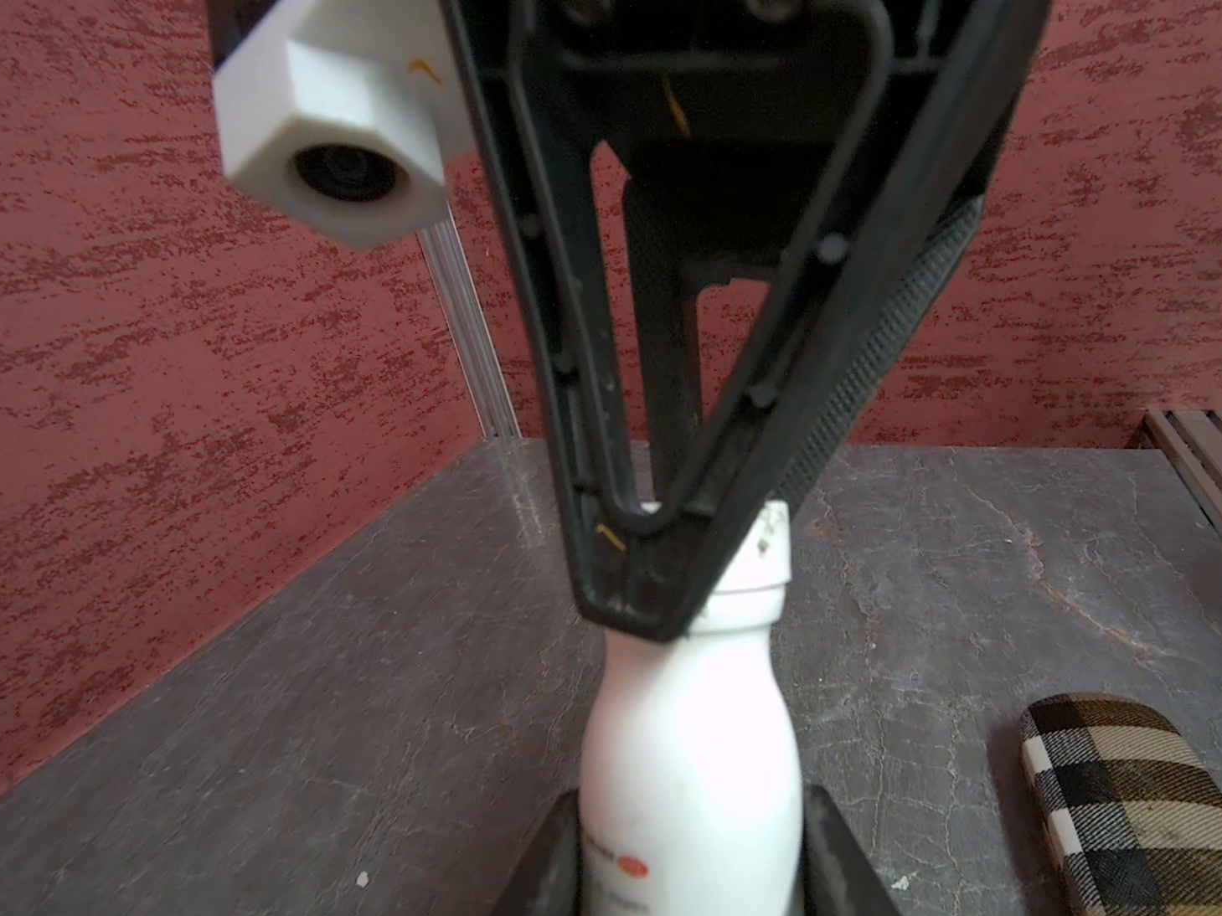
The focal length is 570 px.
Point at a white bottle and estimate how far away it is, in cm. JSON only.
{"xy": [688, 765], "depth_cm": 7.3}
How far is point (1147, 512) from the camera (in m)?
0.402
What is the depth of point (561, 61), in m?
0.063
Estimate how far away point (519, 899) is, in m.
0.070
